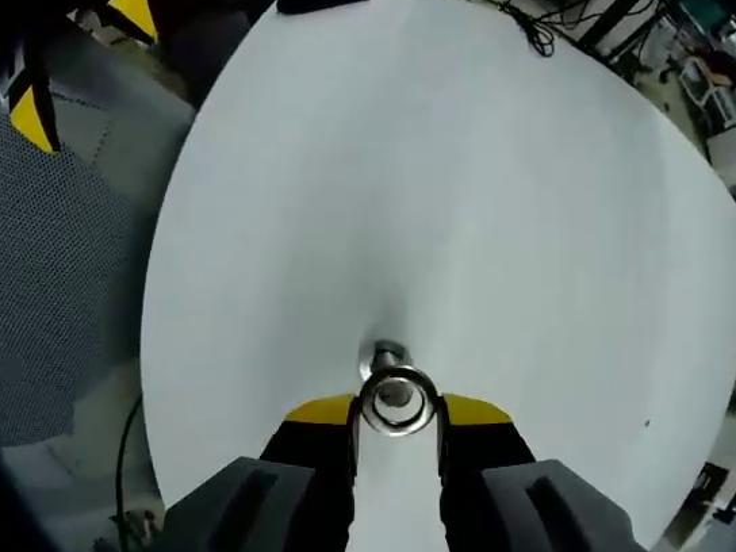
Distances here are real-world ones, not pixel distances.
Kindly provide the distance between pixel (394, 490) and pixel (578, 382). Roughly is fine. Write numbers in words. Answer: Eight inches
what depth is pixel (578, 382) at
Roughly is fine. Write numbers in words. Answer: Eight inches
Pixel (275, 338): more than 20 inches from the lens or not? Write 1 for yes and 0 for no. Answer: 0
